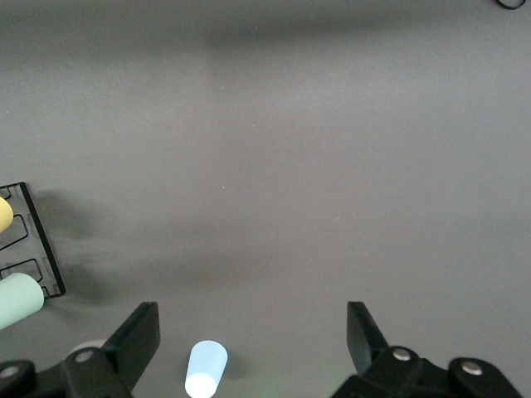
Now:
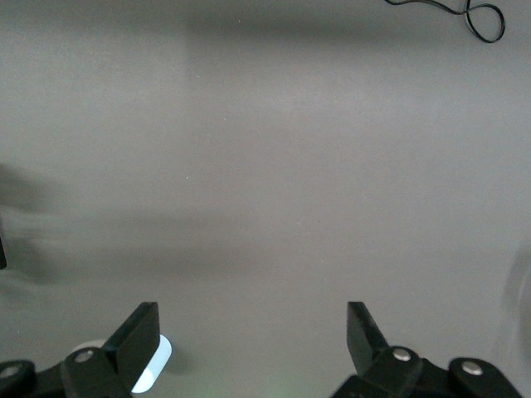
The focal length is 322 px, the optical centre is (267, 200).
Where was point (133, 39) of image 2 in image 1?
[157, 61]
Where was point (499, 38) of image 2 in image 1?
[522, 3]
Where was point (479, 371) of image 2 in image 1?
on the gripper
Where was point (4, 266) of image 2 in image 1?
[64, 292]
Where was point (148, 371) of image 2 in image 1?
[208, 376]
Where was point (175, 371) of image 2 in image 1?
[234, 376]
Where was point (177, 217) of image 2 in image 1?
[218, 227]
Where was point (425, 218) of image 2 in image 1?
[465, 197]
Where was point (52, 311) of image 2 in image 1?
[111, 330]
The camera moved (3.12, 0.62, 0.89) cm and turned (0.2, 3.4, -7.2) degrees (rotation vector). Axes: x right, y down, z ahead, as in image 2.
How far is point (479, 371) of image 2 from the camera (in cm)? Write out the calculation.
Same point in image 1: it moves with the camera, so can't triangulate
Estimated depth ~ 9.2 cm
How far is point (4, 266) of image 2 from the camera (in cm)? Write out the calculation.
Same point in image 1: (64, 292)
Lens distortion: small
Without the rotation = (64, 292) rotated by (-0.2, -3.4, 7.2) degrees = (25, 269)
Parallax in x = 25 - 4 = 21 px
Pixels from centre = 25 - 267 = -242 px
Depth = (focal length * move right - pixels from centre * move ahead) / parallax = (322 * 3.12 - (-242) * 0.89) / 21 = (1004.64 - (-215.38)) / 21 = 1220.02 / 21 = 58.1 cm
